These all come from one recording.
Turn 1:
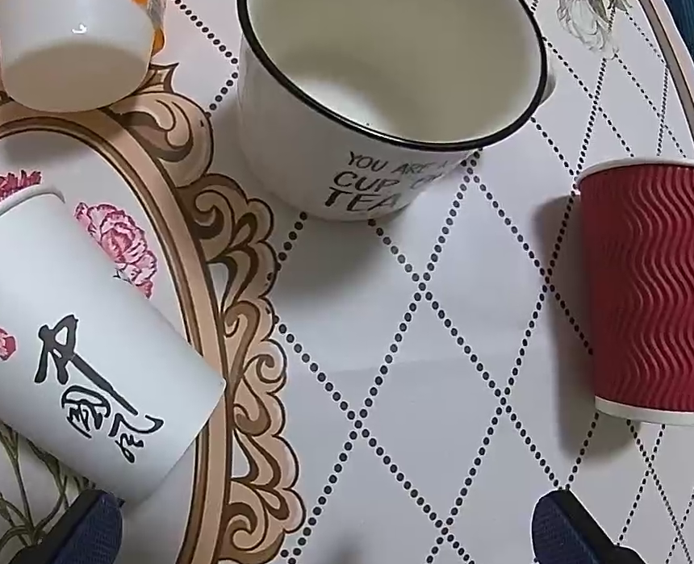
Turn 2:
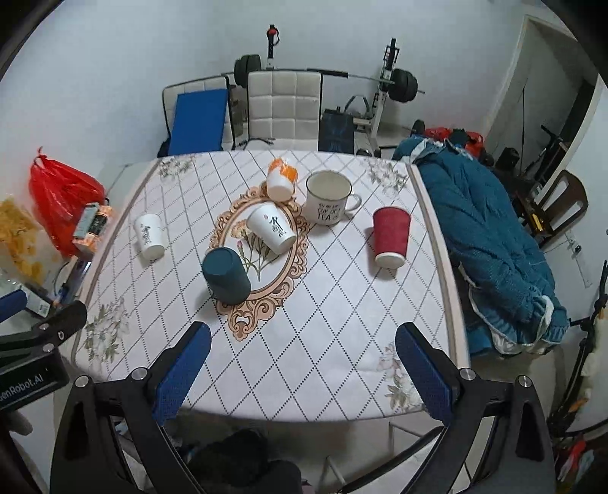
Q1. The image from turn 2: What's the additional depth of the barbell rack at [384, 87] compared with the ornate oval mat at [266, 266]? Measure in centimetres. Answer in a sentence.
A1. The depth of the barbell rack at [384, 87] minus the depth of the ornate oval mat at [266, 266] comes out to 106.8 centimeters.

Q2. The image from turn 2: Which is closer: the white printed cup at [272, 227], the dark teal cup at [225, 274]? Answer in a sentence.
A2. Of the dark teal cup at [225, 274] and the white printed cup at [272, 227], the one nearer the lens is the dark teal cup.

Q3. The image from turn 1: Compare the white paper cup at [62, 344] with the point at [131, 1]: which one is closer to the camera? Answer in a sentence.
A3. Checking the white paper cup at [62, 344] against the point at [131, 1], the one with less depth is the white paper cup at [62, 344].

